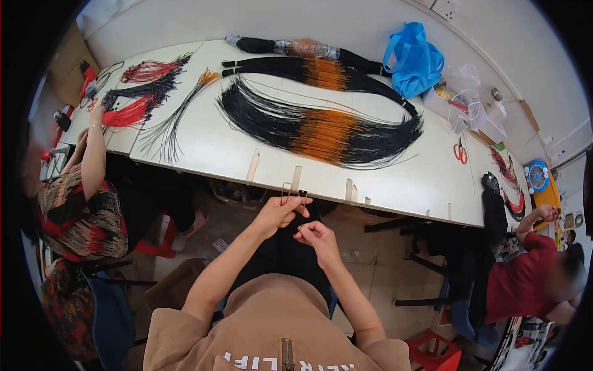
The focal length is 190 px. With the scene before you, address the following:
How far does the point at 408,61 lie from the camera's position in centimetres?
49.1

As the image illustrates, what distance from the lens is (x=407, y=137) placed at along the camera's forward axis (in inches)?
20.49

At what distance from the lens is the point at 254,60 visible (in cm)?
50.7

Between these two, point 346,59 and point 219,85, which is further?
point 346,59

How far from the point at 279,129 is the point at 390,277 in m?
1.211

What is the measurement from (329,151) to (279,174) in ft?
0.432

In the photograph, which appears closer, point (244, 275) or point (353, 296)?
point (353, 296)

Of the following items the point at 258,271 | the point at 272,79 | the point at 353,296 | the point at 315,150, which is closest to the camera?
the point at 353,296

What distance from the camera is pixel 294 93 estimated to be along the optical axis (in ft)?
1.653

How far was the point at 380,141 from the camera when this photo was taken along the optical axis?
19.57 inches

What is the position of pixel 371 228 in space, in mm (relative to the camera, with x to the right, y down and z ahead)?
(409, 244, 1216)

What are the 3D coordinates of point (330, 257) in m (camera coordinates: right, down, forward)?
(0.043, 0.136, 0.378)

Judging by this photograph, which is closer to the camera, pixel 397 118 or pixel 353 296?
pixel 353 296

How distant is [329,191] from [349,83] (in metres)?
0.372

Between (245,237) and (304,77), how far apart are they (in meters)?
0.487

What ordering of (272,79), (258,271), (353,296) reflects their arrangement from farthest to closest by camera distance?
(258,271)
(272,79)
(353,296)

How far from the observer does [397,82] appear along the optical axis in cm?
54.9

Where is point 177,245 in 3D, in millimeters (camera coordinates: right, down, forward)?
(-818, 324, 918)

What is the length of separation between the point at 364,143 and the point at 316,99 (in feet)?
0.624

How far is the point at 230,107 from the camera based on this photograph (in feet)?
1.488

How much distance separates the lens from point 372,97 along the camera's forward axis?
0.542 metres

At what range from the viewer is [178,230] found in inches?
36.93

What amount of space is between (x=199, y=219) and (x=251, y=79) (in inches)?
34.97
